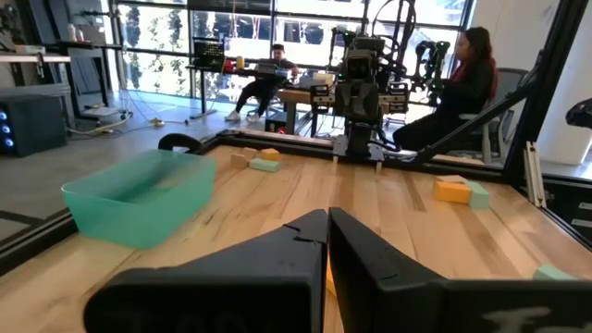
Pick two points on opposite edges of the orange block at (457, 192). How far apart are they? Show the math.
Real size: about 6.6 cm
Edges: (434, 190), (470, 194)
Apparent size = sqrt((470 - 434)^2 + (194 - 190)^2) = 36 px
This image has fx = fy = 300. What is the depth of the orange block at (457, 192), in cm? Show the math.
Distance from the camera = focal length * real size / apparent size = 300 * 6.6 / 36 = 55.0 cm
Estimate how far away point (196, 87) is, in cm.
453.9
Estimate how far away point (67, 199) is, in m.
0.355
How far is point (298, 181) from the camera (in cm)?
61.3
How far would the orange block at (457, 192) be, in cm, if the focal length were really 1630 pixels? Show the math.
Distance from the camera = focal length * real size / apparent size = 1630 * 6.6 / 36 = 298.8 cm
